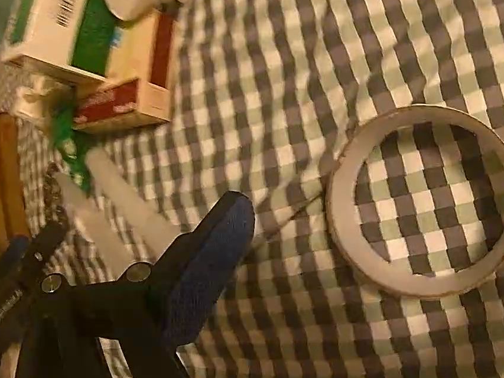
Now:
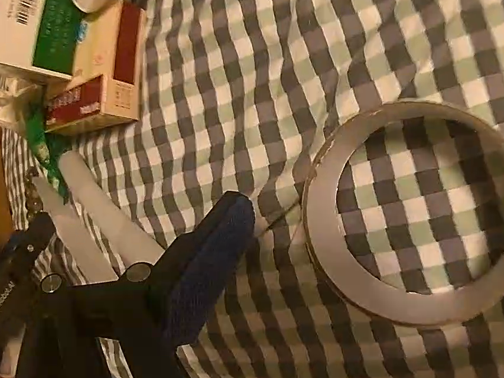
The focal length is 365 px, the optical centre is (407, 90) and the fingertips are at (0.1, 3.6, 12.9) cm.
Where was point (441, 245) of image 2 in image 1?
[444, 232]
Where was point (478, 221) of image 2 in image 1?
[477, 212]
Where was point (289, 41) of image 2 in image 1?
[315, 55]
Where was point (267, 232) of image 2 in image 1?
[290, 222]
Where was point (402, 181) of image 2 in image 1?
[412, 177]
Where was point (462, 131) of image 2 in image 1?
[464, 135]
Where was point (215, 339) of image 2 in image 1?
[233, 322]
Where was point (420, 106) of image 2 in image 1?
[430, 111]
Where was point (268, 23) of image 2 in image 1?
[296, 39]
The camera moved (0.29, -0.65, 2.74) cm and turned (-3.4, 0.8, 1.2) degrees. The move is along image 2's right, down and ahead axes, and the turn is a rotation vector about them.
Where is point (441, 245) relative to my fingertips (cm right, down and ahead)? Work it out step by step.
Same point in image 1: (444, 232)
Lens distortion: large, but it has little effect on this depth
Corrected for the turn = (444, 232) rotated by (3.4, -0.8, -1.2) degrees = (441, 207)
Parallax in y = 207 - 245 = -38 px
Pixels from centre = 207 - 90 = 117 px
Depth = (focal length · move down - pixels from centre · move ahead) / parallax = (365 · (-0.65) - 117 · 2.74) / (-38) = (-237.25 - 320.58) / (-38) = -557.83 / (-38) = 14.7 cm
Right of the camera ≈ 1.5 cm
Down from the camera ≈ 6.7 cm
Offset = (right, down, depth) - fingertips = (1.5, 6.7, 14.7) - (0.1, 3.6, 12.9) = (1.4, 3.1, 1.8) cm
Would the fingertips close on that exact spot? no
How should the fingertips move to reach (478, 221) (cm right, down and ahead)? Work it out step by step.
Same point in image 1: (477, 212)
Lens distortion: small
Corrected for the turn = (477, 212) rotated by (3.4, -0.8, -1.2) degrees = (473, 187)
Parallax in y = 187 - 221 = -34 px
Pixels from centre = 187 - 90 = 97 px
Depth = (focal length · move down - pixels from centre · move ahead) / parallax = (365 · (-0.65) - 97 · 2.74) / (-34) = (-237.25 - 265.78) / (-34) = -503.03 / (-34) = 14.8 cm
Right of the camera ≈ 3.1 cm
Down from the camera ≈ 5.6 cm
Offset = (right, down, depth) - fingertips = (3.1, 5.6, 14.8) - (0.1, 3.6, 12.9) = (3.0, 2.0, 1.9) cm
Would the fingertips close on that exact spot? no
